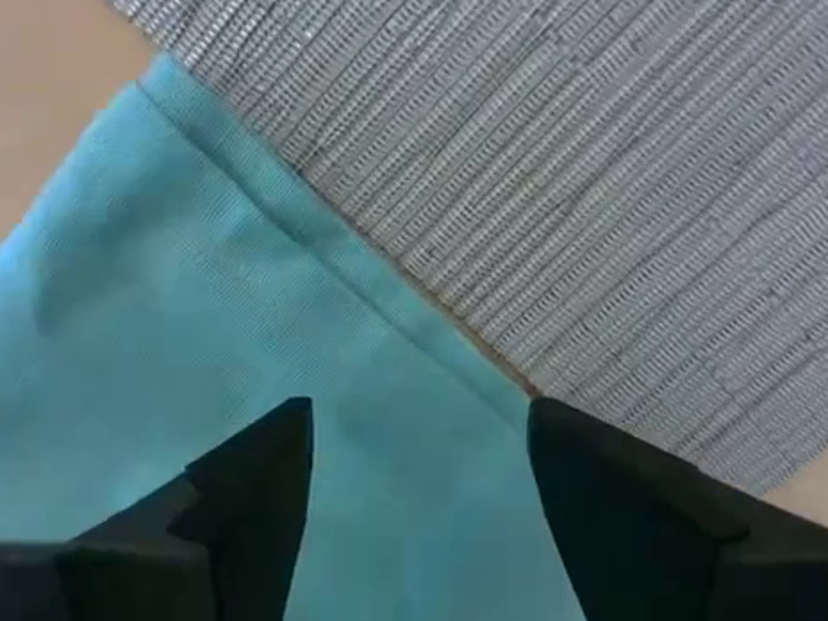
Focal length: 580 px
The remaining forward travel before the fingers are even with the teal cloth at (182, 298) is 0.4 inches.
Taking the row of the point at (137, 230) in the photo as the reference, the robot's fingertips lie below it.
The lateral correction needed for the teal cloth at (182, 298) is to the left.
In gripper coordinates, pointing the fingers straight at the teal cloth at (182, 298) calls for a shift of 1.8 inches left and 0.8 inches up.
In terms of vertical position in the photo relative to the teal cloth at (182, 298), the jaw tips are further down.
